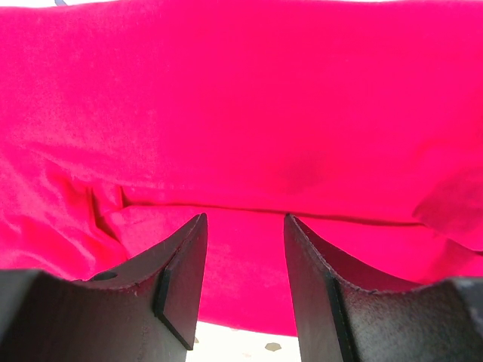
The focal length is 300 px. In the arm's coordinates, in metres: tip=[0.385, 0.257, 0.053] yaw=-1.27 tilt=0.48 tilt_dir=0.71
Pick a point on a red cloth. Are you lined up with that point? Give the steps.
Red cloth: pixel (152, 113)
Where the gripper would land: (257, 190)
Gap right in the picture ≈ -0.060 m
Gap up in the picture ≈ 0.045 m
Picture right, in the arm's axes = (cos(yaw), sin(yaw)) = (cos(-1.27), sin(-1.27)) = (0.296, -0.955)
Picture up, in the arm's axes = (-sin(yaw), cos(yaw)) = (0.955, 0.296)
Move = gap right * picture right + gap up * picture up = -0.060 * (0.296, -0.955) + 0.045 * (0.955, 0.296) = (0.025, 0.071) m
Target = tip + move = (0.385, 0.257) + (0.025, 0.071) = (0.410, 0.328) m
Length of the move = sqrt(0.025^2 + 0.071^2) = 0.075 m
Lined up (within 0.02 m)? 0.075 >= 0.02, so no
